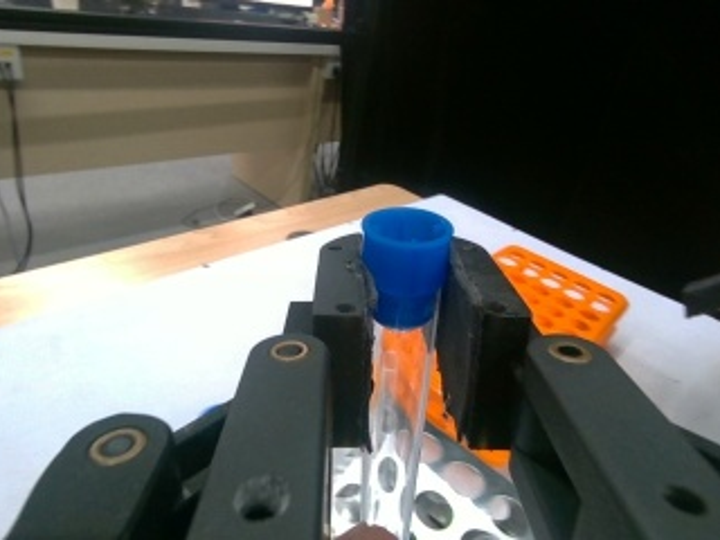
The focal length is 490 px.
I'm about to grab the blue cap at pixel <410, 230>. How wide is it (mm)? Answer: 16
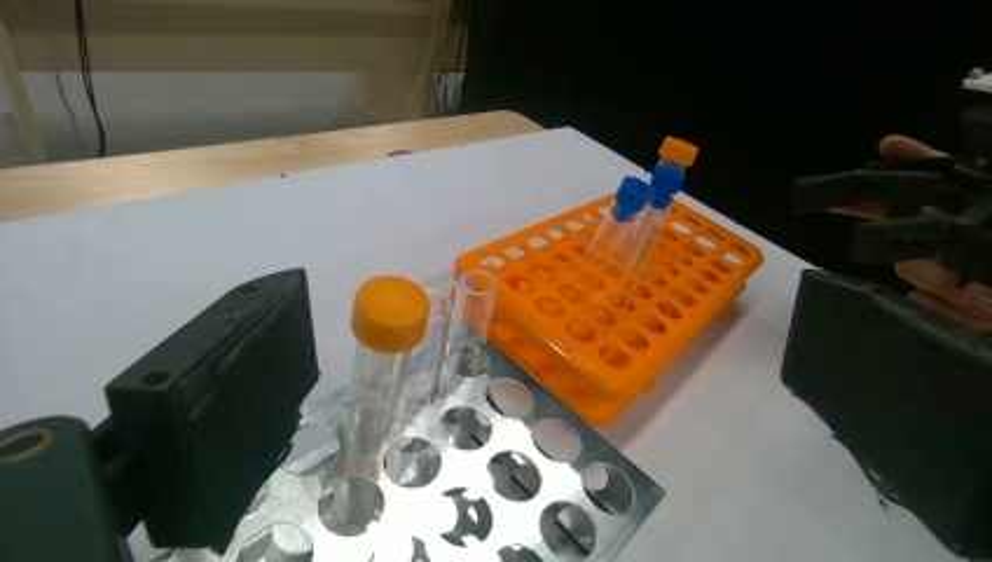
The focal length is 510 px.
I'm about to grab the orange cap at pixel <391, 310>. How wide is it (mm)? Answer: 19
